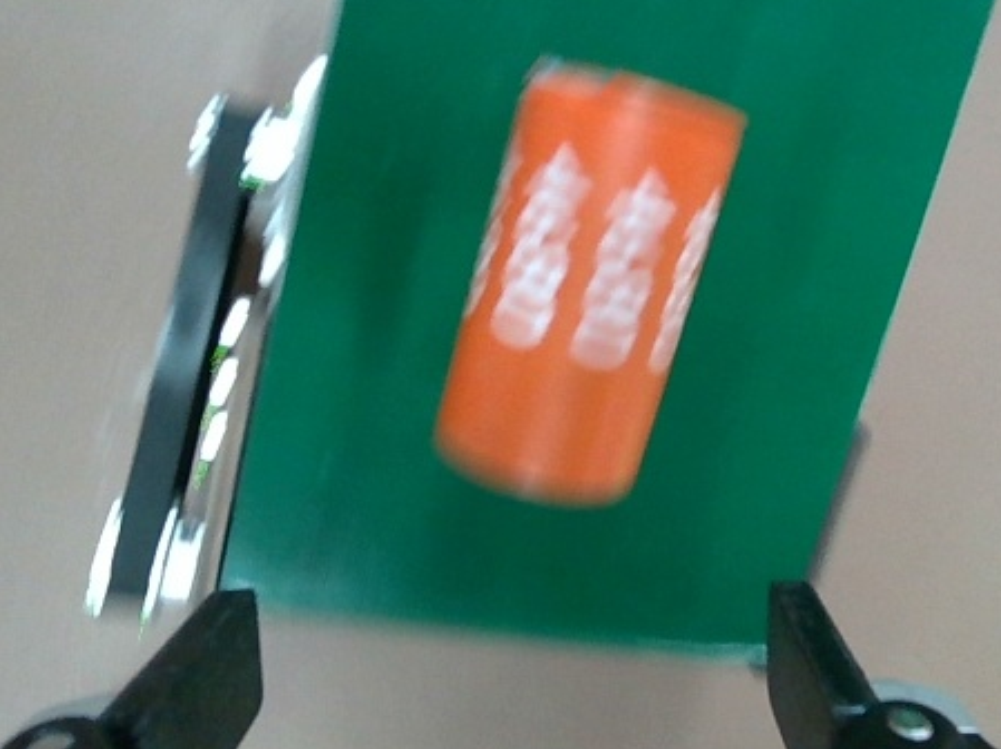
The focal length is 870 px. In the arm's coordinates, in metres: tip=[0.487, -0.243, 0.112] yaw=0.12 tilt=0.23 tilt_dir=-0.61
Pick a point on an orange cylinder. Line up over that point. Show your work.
Orange cylinder: pixel (618, 163)
Where the gripper would land: (495, 484)
Error right in the image ≈ 0.022 m
Error up in the image ≈ 0.082 m
Image right, in the arm's axes = (cos(yaw), sin(yaw)) = (cos(0.12), sin(0.12)) = (0.993, 0.120)
Image up, in the arm's axes = (-sin(yaw), cos(yaw)) = (-0.120, 0.993)
Move = error right × image right + error up × image up = 0.022 × (0.993, 0.120) + 0.082 × (-0.120, 0.993) = (0.012, 0.084) m
New position = tip + move = (0.487, -0.243) + (0.012, 0.084) = (0.499, -0.159) m
Distance to move = √(0.012² + 0.084²) = 0.085 m
Lined up before the move (within 0.02 m)? 0.085 ≥ 0.02, so no
